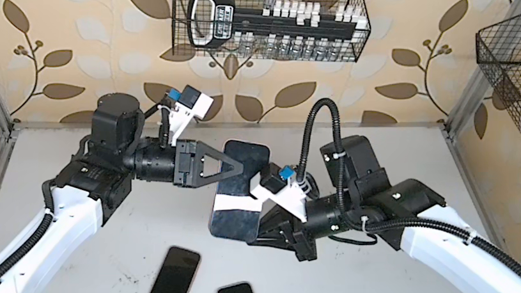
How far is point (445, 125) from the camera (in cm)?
124.8
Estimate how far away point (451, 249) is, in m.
0.518
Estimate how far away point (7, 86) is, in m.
1.183
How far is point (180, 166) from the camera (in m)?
0.642
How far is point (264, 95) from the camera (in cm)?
118.7
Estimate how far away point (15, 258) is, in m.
0.482
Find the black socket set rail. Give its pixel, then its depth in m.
(215, 20), 0.852 m
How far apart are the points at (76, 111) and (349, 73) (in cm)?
69.8
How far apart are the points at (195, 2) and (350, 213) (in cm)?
45.7
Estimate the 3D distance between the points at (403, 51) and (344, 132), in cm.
24.0
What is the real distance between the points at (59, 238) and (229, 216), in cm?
26.2
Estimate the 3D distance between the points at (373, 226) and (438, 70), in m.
0.713
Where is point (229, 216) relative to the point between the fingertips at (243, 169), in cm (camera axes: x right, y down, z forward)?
-1.9, 6.9, 0.3
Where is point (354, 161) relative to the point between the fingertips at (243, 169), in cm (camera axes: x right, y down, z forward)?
14.0, -0.9, -6.8
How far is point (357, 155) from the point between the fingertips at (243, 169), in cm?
16.0
